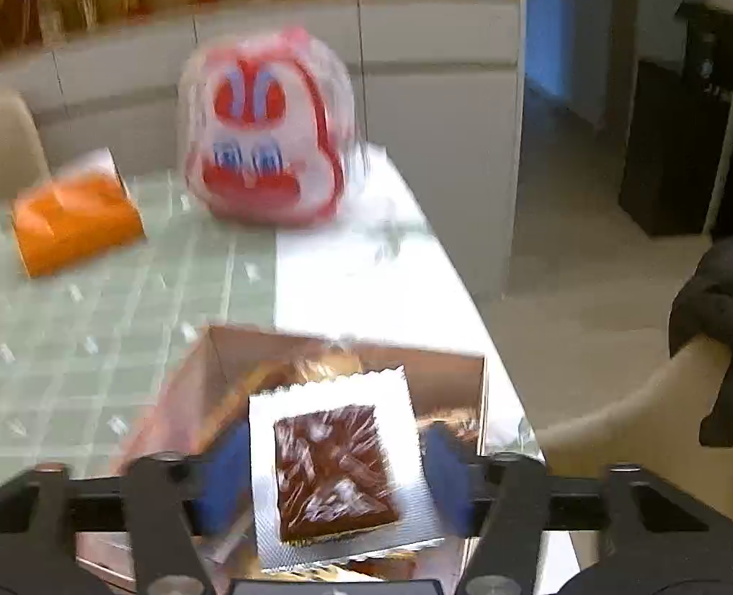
line length the brown snack packet seen at <336, 467> to the spot at <669, 6>: 102 in.
the brown snack packet seen at <336, 467> distance to camera: 5 in.
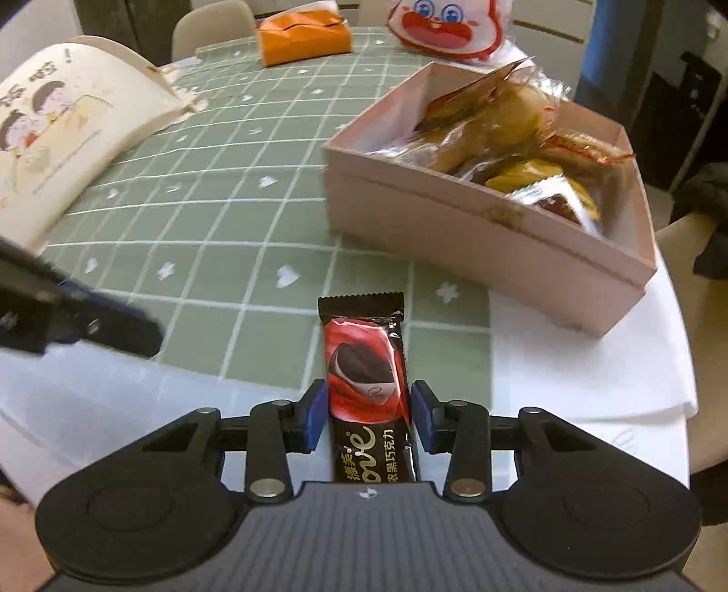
line length the pink box seen at <478, 227> to the spot at <343, 230>: 4 in.
the orange box seen at <302, 36> distance to camera: 16 in.
